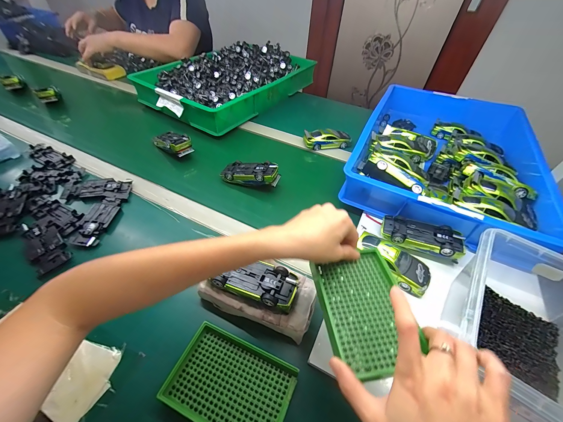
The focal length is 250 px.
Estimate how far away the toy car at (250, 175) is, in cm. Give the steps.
Edges: (220, 173), (280, 175)
Physical size ≈ 13.4 cm
Apparent size = √((280 - 220)² + (175 - 173)²) = 60 px
Depth = focal length · physical size / apparent size = 250 · 13.4 / 60 = 55.8 cm
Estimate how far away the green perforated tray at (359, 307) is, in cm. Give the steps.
Edges: (360, 250), (391, 376)
Physical size ≈ 14.5 cm
Apparent size = √((391 - 360)² + (376 - 250)²) = 130 px
Depth = focal length · physical size / apparent size = 250 · 14.5 / 130 = 27.9 cm
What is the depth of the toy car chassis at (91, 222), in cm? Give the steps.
Edges: (111, 198), (79, 246)
Physical size ≈ 10.7 cm
Apparent size = √((111 - 79)² + (246 - 198)²) = 58 px
Depth = focal length · physical size / apparent size = 250 · 10.7 / 58 = 46.1 cm
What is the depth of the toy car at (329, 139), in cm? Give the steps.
Edges: (303, 140), (350, 138)
Physical size ≈ 12.8 cm
Apparent size = √((350 - 303)² + (140 - 138)²) = 47 px
Depth = focal length · physical size / apparent size = 250 · 12.8 / 47 = 68.1 cm
